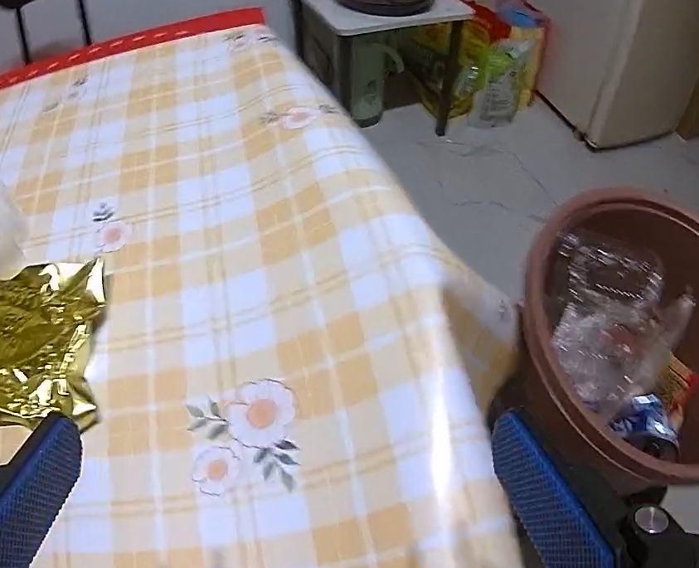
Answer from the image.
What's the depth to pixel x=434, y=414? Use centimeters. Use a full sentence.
From the lens, pixel x=434, y=414 is about 23.4 cm away.
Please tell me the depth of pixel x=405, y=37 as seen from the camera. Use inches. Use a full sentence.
In camera coordinates, pixel x=405, y=37 has a depth of 57.6 in.
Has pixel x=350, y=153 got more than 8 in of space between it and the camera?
yes
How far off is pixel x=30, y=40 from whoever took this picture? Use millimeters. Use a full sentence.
Along the camera's viewing axis, pixel x=30, y=40 is 1084 mm out.
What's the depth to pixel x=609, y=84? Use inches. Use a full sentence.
The estimated depth of pixel x=609, y=84 from the camera is 51.1 in.
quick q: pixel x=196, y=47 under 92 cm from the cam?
yes
